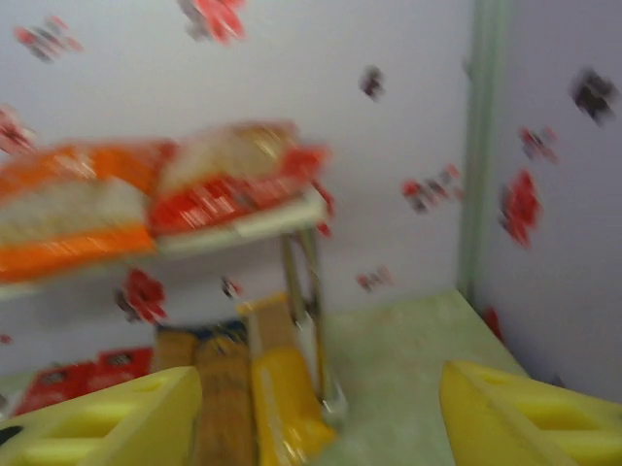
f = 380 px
Looking down the gripper's axis, the fingertips are behind the red bag located at (234, 179) by 0.246 meters.
For the fingers to line up with the red bag located at (234, 179), the hand should shift 0.070 meters to the left.
